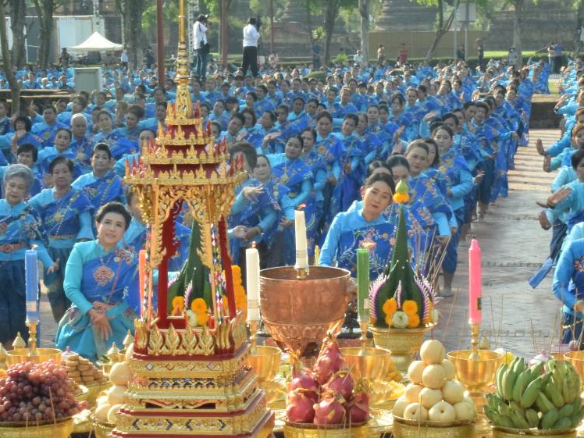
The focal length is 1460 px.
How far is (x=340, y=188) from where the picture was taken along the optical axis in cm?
1845

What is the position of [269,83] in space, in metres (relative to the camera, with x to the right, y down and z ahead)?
(-0.51, -3.14, 33.80)

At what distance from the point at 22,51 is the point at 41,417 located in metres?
51.3

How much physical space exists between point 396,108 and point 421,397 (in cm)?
2011

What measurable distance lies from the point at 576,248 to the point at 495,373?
3.02 m

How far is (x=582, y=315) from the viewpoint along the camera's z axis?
30.9ft

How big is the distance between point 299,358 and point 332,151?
11.8m

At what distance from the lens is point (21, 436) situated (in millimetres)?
6046

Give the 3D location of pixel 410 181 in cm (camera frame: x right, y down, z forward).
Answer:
(111, -35, 1364)

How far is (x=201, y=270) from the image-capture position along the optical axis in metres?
5.14

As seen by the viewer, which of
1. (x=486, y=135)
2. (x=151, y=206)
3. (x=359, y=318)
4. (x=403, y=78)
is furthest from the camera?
(x=403, y=78)

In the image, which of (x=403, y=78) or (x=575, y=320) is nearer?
(x=575, y=320)

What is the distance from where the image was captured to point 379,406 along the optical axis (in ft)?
22.4

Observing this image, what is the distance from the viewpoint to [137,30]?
5686 cm

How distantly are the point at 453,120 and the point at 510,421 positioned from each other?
15.0 meters

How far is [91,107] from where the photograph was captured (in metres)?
27.0

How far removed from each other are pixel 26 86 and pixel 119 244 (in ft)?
132

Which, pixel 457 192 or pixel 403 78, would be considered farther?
pixel 403 78

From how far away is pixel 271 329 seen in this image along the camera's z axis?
6937 mm

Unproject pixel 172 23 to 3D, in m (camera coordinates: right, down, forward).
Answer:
(-6.36, -10.42, 78.11)

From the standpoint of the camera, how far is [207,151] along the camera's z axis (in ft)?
16.5

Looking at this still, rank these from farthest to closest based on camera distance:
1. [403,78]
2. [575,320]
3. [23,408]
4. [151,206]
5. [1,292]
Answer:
[403,78], [1,292], [575,320], [23,408], [151,206]

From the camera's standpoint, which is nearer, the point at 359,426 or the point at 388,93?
the point at 359,426
